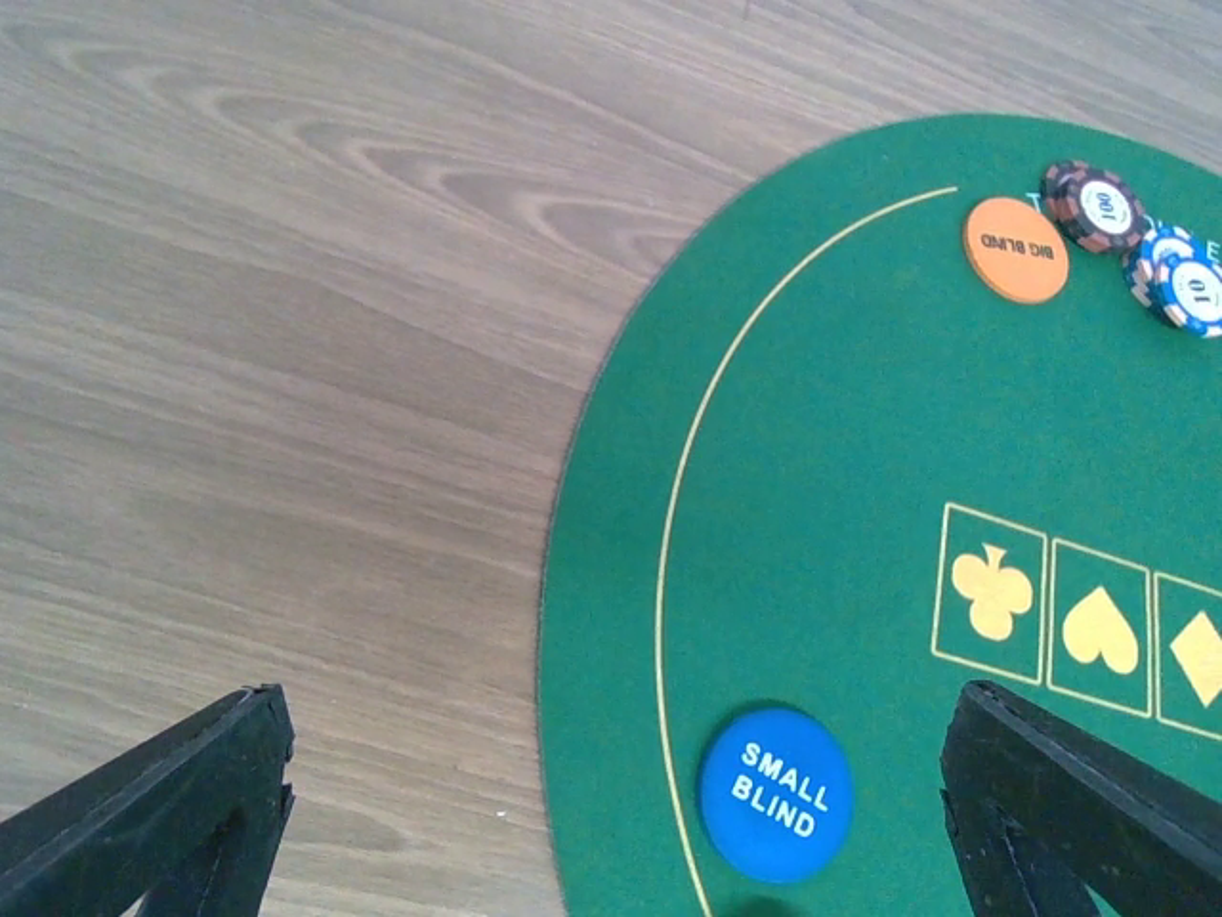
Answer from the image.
Estimate the camera's range to the blue disc at <774, 772>. A rough figure will do.
22 cm, roughly.
distance from camera to the orange disc at <1016, 247>? A rough figure will do.
That's 31 cm.
is the blue disc at <774, 772> thinner than 9 cm across
yes
